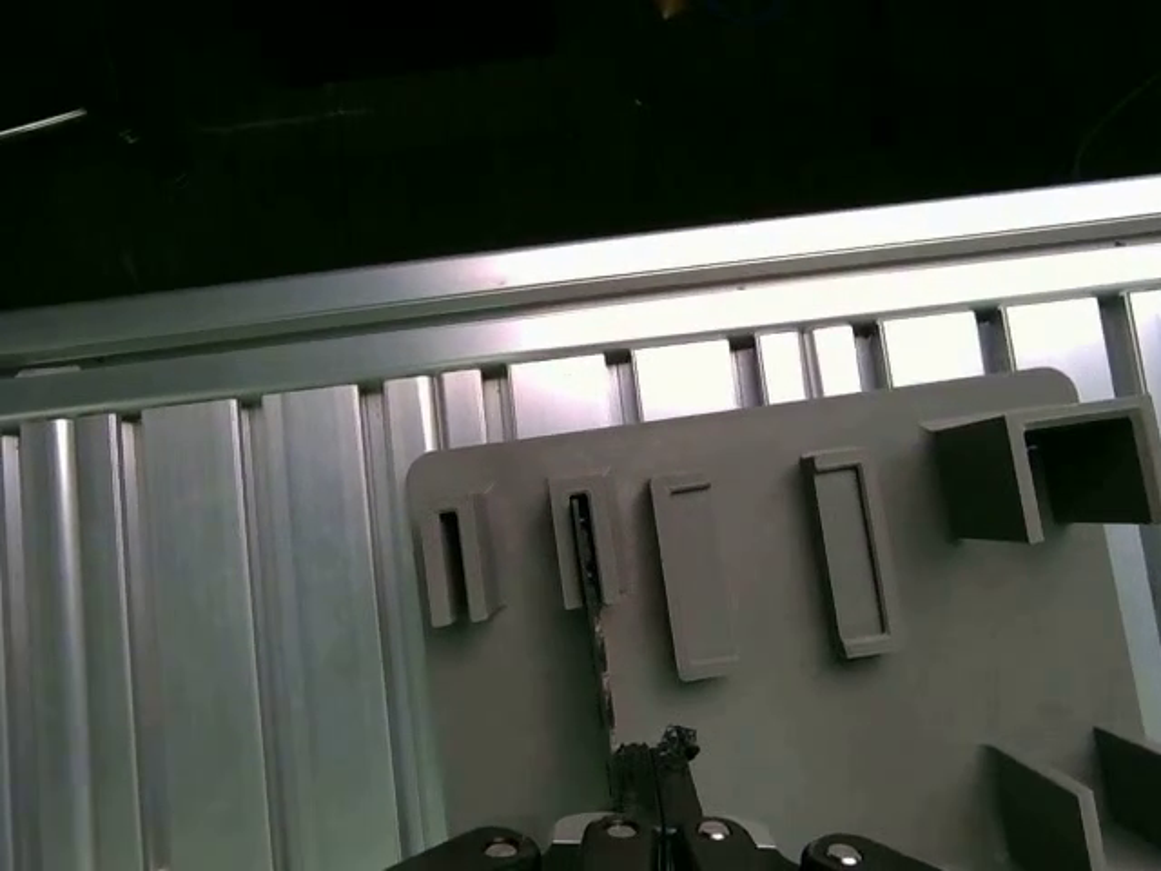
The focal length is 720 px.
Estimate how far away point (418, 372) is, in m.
0.224
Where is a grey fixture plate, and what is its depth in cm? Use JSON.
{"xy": [844, 685], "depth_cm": 21.2}
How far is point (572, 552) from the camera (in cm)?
19.4
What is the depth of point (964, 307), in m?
0.227
